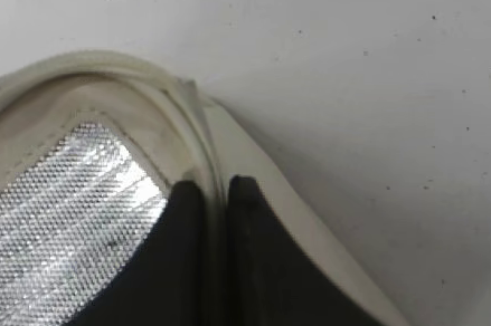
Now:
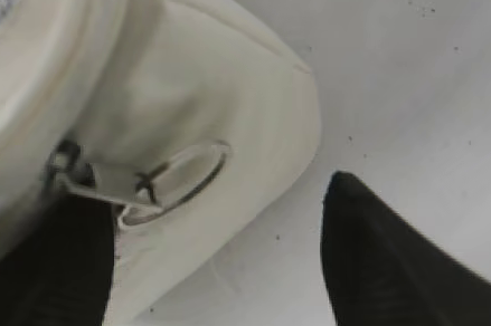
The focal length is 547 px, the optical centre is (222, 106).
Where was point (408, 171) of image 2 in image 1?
out of view
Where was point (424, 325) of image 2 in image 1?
on the gripper
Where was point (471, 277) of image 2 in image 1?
on the gripper
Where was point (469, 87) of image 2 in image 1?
out of view
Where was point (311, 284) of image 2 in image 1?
out of view
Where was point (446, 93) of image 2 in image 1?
out of view
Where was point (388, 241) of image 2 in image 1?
on the gripper
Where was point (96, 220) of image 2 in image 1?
on the gripper
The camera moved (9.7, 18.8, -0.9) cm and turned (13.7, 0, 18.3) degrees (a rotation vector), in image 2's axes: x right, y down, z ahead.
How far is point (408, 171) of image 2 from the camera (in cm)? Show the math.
Same point in image 1: out of view, so can't triangulate
Estimated depth ≈ 16.1 cm
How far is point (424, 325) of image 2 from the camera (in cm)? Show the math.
Same point in image 1: it moves with the camera, so can't triangulate
Estimated depth ≈ 6.9 cm
